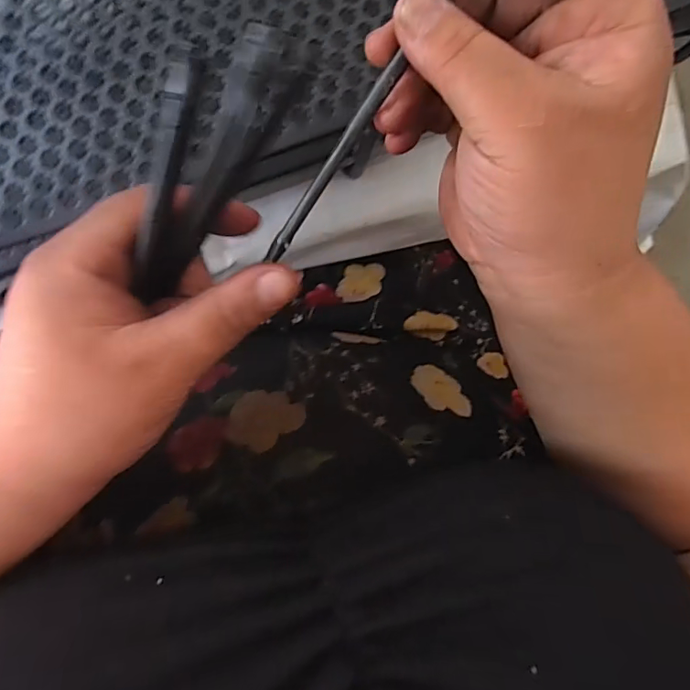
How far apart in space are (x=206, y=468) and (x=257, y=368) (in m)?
0.067

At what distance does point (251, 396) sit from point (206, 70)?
0.521 ft

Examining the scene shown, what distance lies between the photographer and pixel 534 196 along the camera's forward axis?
0.500 feet

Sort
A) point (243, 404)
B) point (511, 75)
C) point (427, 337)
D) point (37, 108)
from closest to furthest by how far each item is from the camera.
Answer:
point (511, 75)
point (37, 108)
point (243, 404)
point (427, 337)

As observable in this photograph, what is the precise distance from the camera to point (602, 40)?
14.6 cm

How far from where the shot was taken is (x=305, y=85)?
0.693 ft

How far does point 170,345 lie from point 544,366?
157mm

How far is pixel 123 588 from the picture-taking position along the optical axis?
160 mm

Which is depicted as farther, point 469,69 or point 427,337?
point 427,337

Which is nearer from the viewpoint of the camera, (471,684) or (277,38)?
(471,684)

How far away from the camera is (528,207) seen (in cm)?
15.5

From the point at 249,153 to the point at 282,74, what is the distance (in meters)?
0.037

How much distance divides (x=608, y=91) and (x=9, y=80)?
0.729 ft

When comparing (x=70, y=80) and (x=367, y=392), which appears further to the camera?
(x=367, y=392)

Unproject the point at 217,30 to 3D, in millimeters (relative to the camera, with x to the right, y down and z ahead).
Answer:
(-55, -135, 202)

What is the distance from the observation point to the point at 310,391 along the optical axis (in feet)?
0.895

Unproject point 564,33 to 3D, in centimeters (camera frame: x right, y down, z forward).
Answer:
(6.7, -9.6, 15.4)

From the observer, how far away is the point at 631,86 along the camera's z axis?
14.4cm

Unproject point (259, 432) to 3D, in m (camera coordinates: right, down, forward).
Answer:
(-0.043, 0.042, 0.254)

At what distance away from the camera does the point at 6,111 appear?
7.54 inches

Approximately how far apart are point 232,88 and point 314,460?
6.76 inches

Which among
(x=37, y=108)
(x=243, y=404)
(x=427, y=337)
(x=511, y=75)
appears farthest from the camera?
(x=427, y=337)

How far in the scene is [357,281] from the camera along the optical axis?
0.359 metres
